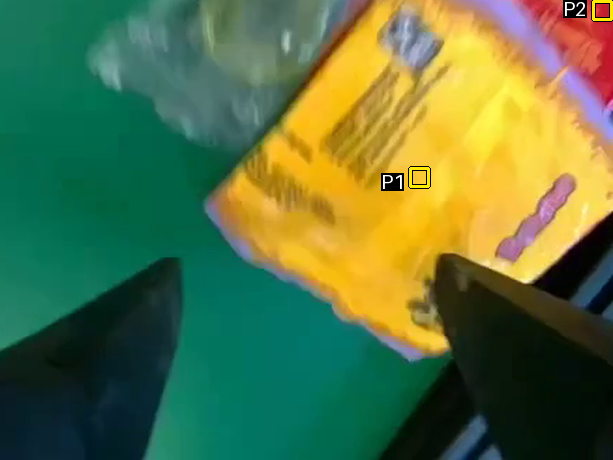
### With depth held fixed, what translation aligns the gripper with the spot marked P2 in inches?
Jog 2.5 inches right and 2.4 inches up.

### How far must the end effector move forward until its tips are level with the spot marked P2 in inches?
0.5 inches.

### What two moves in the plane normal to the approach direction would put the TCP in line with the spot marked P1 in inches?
0.9 inches right and 1.0 inches up should do it.

